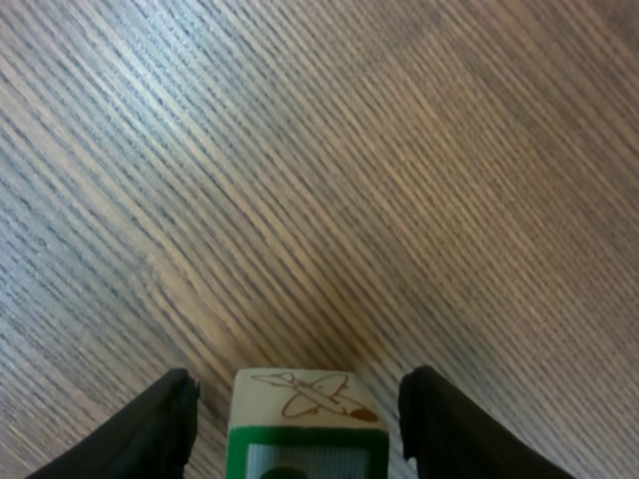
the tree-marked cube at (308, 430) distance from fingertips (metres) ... 0.018
